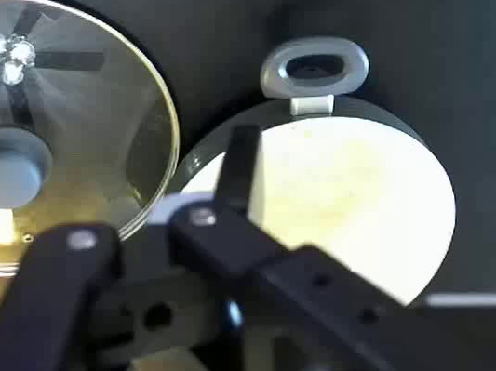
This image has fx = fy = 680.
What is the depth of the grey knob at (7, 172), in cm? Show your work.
Actual size ≈ 6.2 cm
Edge pixels: (7, 126), (7, 208)
Apparent size = 208 − 126 = 82 px
Distance from the camera = focal length × actual size ÷ apparent size = 680 × 6.2 ÷ 82 = 51.4 cm
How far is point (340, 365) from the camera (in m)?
0.080
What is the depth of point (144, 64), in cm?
54.5
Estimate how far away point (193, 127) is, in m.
0.583
